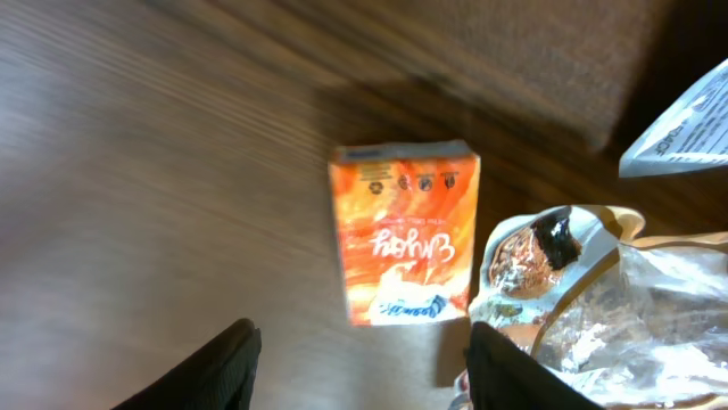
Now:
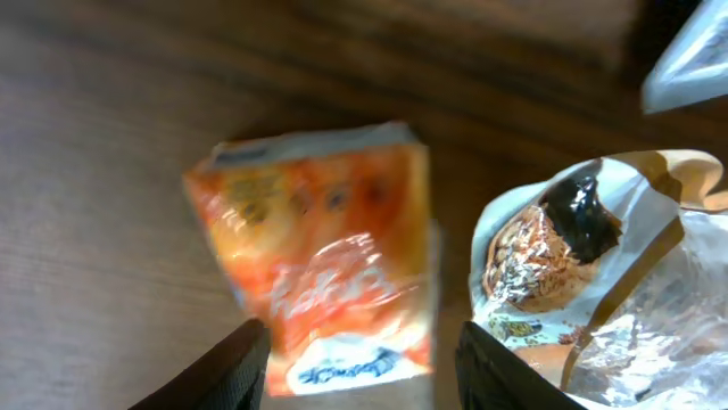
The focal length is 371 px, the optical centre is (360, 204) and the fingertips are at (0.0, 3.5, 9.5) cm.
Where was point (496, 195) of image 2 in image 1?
[504, 218]
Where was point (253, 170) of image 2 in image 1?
[376, 162]
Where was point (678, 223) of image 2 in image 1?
[616, 252]
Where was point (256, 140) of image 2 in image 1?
[367, 146]
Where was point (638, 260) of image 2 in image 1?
[588, 272]
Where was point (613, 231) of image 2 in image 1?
[576, 252]
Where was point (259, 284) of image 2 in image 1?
[369, 233]
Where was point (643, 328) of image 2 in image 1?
[587, 317]
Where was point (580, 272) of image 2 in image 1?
[552, 275]
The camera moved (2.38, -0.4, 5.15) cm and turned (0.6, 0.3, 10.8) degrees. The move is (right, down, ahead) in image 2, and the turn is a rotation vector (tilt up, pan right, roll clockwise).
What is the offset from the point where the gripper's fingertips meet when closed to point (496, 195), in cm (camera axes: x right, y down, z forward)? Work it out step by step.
Match in image 1: (504, 218)
Lens distortion: small, but the shift is too small to rely on once the turn is undone
Depth by eye ≈ 11.2 cm
Right of the camera = (x − centre x) × depth ÷ focal length = (496 − 360) × 11.2 ÷ 371 = 4.1 cm
Down from the camera = (y − centre y) × depth ÷ focal length = (195 − 204) × 11.2 ÷ 371 = -0.3 cm
From the fingertips = (right, down, depth) − fingertips = (4.1, -0.3, 11.2) − (0.0, 3.5, 9.5) = (4.1, -3.8, 1.7) cm
If I closed now, would that point be between the fingertips? no
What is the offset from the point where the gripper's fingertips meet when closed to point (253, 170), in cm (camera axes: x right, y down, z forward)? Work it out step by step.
Match in image 1: (376, 162)
Lens distortion: small
Without the rotation = (376, 162) rotated by (-0.6, -0.3, -10.8) degrees = (366, 164)
Disparity in x = 366 − 253 = 113 px
Pixels from centre = 366 − 360 = 6 px
Depth = (focal length × move right − pixels from centre × move ahead) ÷ disparity = (371 × 2.38 − 6 × 5.15) ÷ 113 = (882.98 − 30.9) ÷ 113 = 852.08 ÷ 113 = 7.5 cm
Right of the camera = (x − centre x) × depth ÷ focal length = (253 − 360) × 7.5 ÷ 371 = -2.2 cm
Down from the camera = (y − centre y) × depth ÷ focal length = (170 − 204) × 7.5 ÷ 371 = -0.7 cm
From the fingertips = (right, down, depth) − fingertips = (-2.2, -0.7, 7.5) − (0.0, 3.5, 9.5) = (-2.2, -4.2, -2.0) cm
If I closed now, would that point be between the fingertips? no
